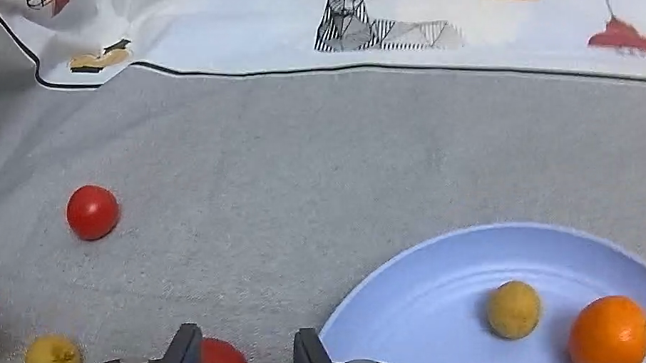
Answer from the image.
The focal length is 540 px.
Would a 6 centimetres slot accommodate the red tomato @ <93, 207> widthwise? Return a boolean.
True
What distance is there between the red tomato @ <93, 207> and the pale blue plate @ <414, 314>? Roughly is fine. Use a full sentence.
The distance from the red tomato @ <93, 207> to the pale blue plate @ <414, 314> is 19 centimetres.
